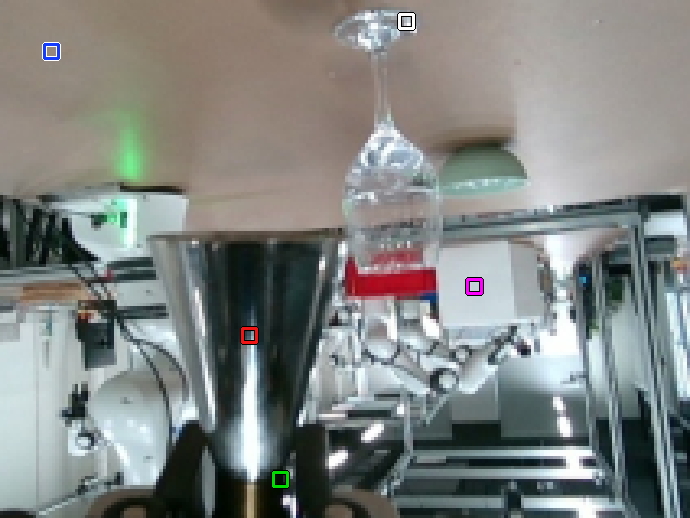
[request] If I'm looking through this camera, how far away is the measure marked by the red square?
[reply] Around 13.0 cm
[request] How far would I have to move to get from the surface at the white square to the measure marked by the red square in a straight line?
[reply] Around 46.0 cm
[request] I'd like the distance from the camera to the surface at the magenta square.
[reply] Around 243.1 cm
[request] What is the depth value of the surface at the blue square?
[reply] Around 52.7 cm
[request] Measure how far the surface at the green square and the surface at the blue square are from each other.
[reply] Around 49.4 cm
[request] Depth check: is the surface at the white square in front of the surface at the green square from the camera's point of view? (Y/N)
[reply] N
